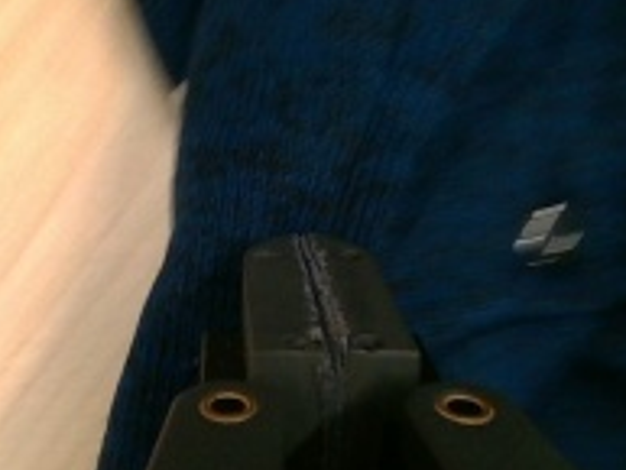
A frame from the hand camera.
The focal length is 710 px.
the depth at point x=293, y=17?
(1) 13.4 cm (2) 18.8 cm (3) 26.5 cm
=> (1) 13.4 cm
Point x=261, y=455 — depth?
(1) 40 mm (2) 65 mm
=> (2) 65 mm
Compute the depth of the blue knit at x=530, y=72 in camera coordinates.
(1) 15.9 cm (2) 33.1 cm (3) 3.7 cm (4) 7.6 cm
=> (1) 15.9 cm
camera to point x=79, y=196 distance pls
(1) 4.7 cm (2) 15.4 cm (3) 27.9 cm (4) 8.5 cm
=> (2) 15.4 cm
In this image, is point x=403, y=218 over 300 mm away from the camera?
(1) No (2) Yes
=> (1) No
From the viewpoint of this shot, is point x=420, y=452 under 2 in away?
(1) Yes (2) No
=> (2) No
